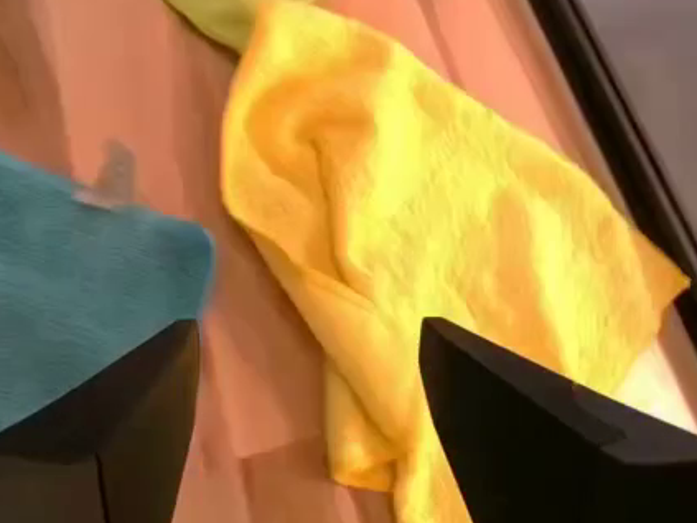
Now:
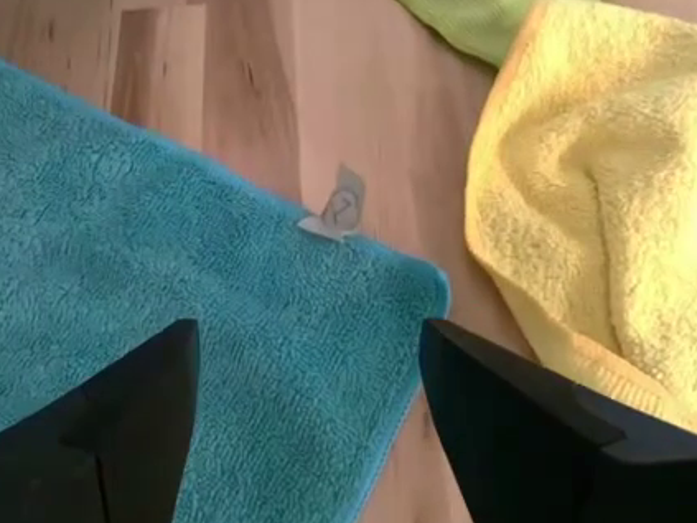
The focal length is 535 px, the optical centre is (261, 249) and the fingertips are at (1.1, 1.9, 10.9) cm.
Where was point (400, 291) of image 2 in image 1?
[174, 252]
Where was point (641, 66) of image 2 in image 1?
[345, 62]
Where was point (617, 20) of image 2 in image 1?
[325, 22]
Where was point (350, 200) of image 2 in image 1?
[122, 172]
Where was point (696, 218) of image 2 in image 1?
[384, 178]
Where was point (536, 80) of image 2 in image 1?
[270, 67]
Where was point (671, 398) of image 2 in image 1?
[376, 310]
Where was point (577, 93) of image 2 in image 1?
[301, 80]
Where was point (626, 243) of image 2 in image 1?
[343, 198]
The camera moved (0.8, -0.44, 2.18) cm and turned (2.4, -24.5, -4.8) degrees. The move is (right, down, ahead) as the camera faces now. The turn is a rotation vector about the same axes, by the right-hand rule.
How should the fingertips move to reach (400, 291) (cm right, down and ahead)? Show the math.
In image 1: (174, 252)
Lens distortion: small
With the camera's turn undone = (174, 252) rotated by (-2.4, 24.5, 4.8) degrees = (406, 277)
Parallax in y = 277 - 291 = -14 px
Pixels from centre = 277 - 249 = 28 px
Depth = (focal length × move down - pixels from centre × move ahead) / parallax = (535 × (-0.44) - 28 × 2.18) / (-14) = (-235.4 - 61.04) / (-14) = -296.44 / (-14) = 21.2 cm
Right of the camera = (x - centre x) × depth / focal length = (400 - 261) × 21.2 / 535 = 5.5 cm
Down from the camera = (y - centre y) × depth / focal length = (291 - 249) × 21.2 / 535 = 1.7 cm
From the fingertips = (right, down, depth) - fingertips = (5.5, 1.7, 21.2) - (1.1, 1.9, 10.9) = (4.4, -0.2, 10.3) cm
Between the fingers? no
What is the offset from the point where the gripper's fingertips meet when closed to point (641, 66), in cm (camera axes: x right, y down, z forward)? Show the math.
In image 1: (345, 62)
Lens distortion: small, but there's too little parallax to triangulate reliably
Estimated depth ≈ 21.8 cm
Right of the camera ≈ 15.7 cm
Down from the camera ≈ -7.5 cm
From the fingertips = (right, down, depth) - fingertips = (15.7, -7.5, 21.8) - (1.1, 1.9, 10.9) = (14.6, -9.4, 10.9) cm
Between the fingers? no
